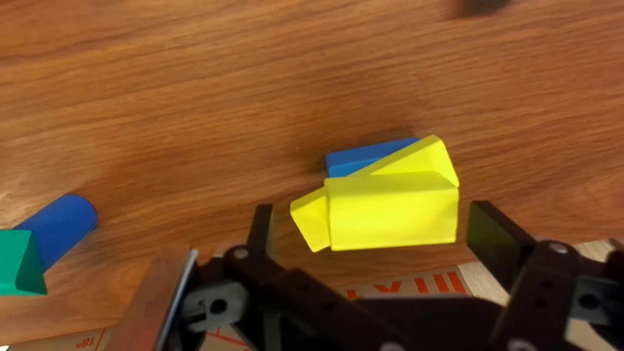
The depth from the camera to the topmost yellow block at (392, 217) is 0.168 metres.
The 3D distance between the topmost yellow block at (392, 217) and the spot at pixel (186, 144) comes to 0.141 metres.
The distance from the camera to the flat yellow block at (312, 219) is 0.200 metres.
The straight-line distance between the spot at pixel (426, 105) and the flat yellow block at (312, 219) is 0.102 metres.
